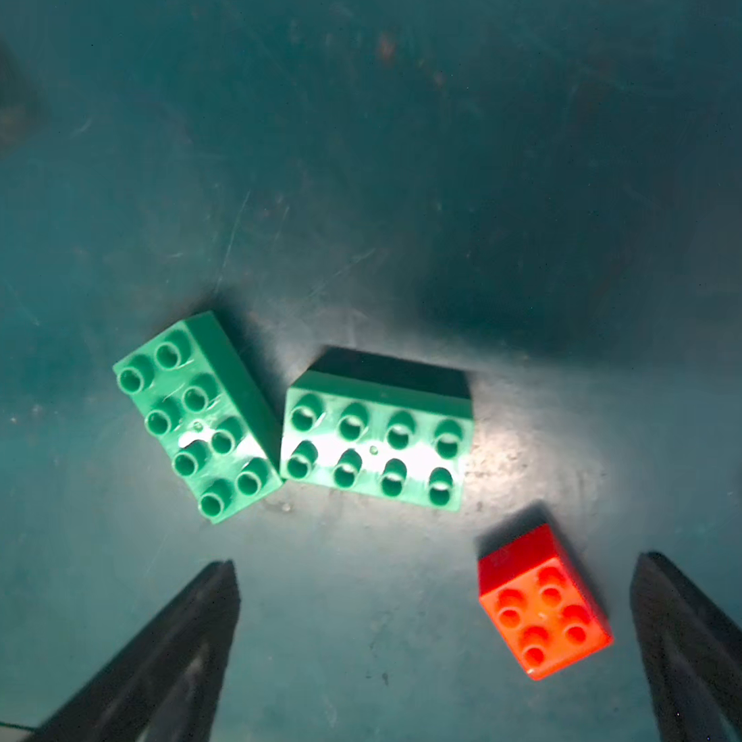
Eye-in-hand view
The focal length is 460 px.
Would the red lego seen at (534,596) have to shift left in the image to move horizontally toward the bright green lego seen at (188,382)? yes
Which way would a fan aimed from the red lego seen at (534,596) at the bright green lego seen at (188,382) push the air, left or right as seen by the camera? left
